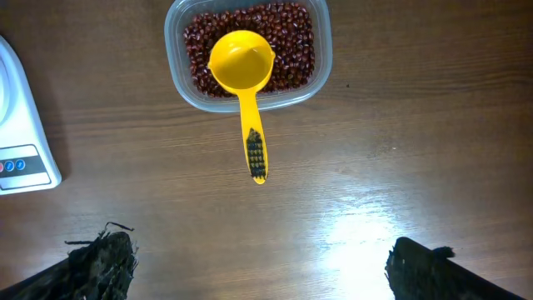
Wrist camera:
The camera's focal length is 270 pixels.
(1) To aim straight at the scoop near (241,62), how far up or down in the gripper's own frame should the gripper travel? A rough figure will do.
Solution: Up: 0.04 m.
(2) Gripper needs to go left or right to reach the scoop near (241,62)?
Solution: Left.
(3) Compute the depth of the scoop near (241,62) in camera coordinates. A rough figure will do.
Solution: 0.28 m.
